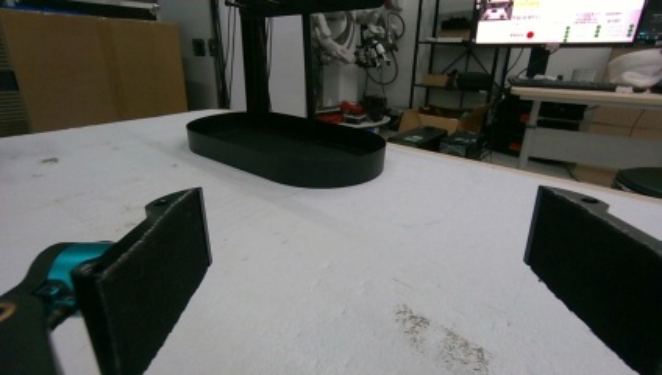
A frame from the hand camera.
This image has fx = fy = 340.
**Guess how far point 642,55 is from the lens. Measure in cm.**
126.2 cm

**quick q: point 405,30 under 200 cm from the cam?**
No

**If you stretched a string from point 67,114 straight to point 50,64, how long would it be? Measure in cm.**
23.1 cm

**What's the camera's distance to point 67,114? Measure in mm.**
1652 mm

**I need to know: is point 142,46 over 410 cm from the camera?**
No

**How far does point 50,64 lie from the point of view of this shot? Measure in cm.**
156.2 cm

